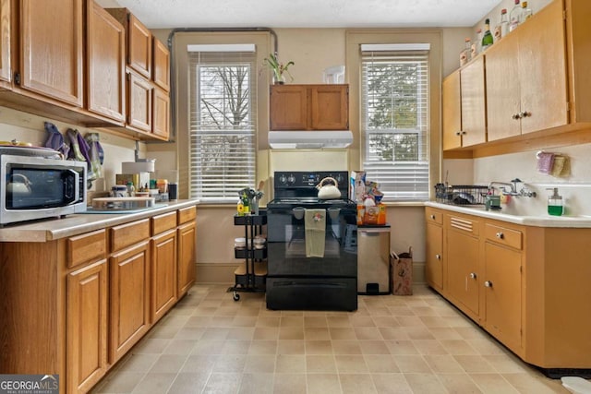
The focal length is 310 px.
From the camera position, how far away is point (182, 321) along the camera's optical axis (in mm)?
2416

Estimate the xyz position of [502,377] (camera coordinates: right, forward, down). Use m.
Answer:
(1.14, 1.71, 1.00)

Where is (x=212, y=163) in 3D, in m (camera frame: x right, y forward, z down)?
(-0.90, 3.35, -0.36)

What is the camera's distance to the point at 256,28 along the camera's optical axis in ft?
10.7

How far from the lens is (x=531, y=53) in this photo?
201 cm

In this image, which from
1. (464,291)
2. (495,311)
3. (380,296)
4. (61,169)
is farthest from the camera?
(380,296)

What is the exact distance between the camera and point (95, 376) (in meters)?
1.53

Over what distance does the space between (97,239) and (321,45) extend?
2.83 meters

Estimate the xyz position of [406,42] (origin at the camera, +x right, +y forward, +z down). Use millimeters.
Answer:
(1175, 3266, -1628)

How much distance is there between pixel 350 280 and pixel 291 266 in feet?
1.67

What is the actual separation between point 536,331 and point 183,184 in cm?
315

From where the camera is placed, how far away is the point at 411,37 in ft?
10.7

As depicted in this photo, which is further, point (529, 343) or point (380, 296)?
point (380, 296)

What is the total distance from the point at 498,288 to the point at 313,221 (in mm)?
1350

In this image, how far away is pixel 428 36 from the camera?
327cm

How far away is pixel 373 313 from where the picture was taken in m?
2.56

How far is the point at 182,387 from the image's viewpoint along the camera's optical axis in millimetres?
1637

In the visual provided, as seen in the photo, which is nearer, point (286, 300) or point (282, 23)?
point (286, 300)

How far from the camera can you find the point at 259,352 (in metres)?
1.97

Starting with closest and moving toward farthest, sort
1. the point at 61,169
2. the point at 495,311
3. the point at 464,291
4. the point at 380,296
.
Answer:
1. the point at 61,169
2. the point at 495,311
3. the point at 464,291
4. the point at 380,296

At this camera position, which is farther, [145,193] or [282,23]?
[282,23]

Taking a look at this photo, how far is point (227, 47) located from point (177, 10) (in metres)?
0.56

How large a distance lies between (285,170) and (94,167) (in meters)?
1.73
